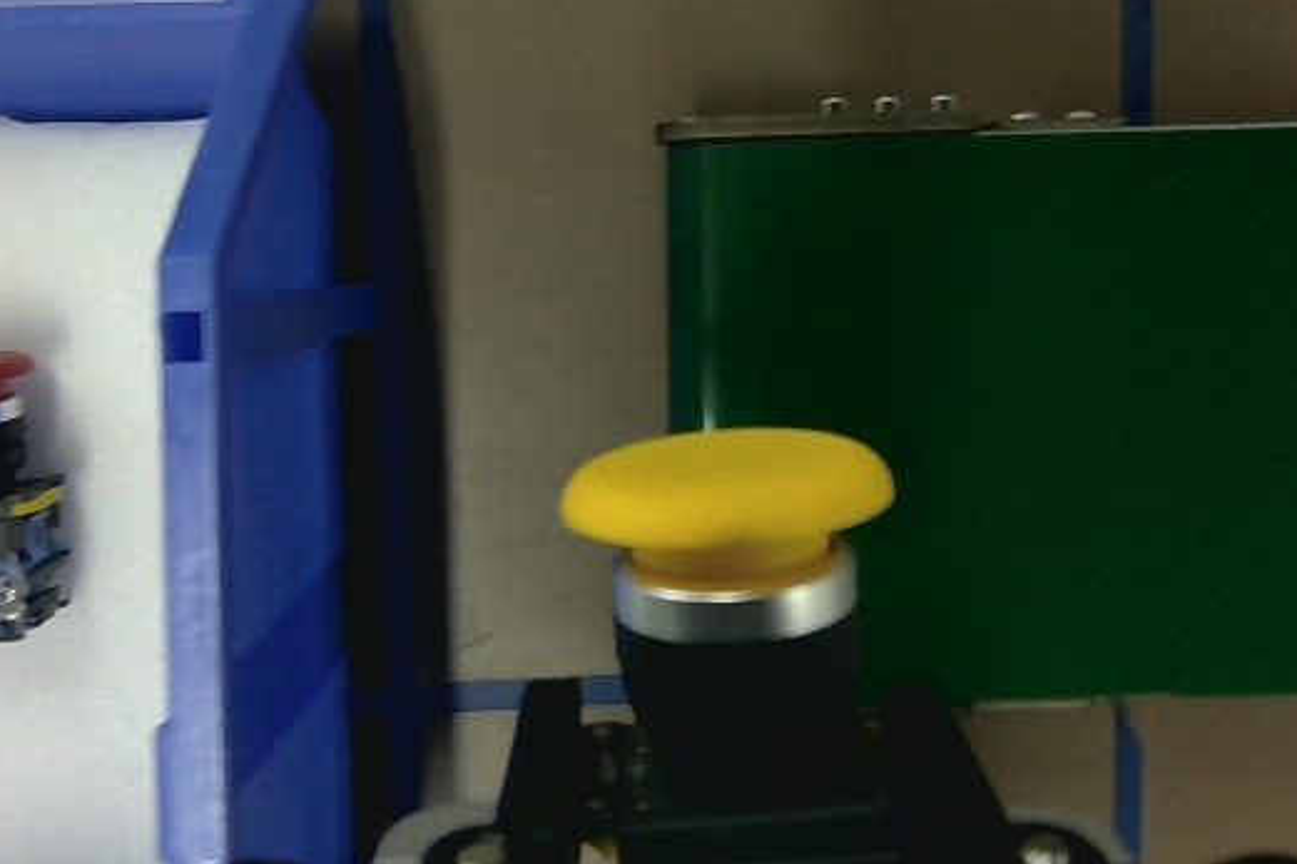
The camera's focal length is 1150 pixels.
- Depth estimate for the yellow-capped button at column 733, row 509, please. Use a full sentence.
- The yellow-capped button at column 733, row 509 appears at a camera distance of 0.142 m.
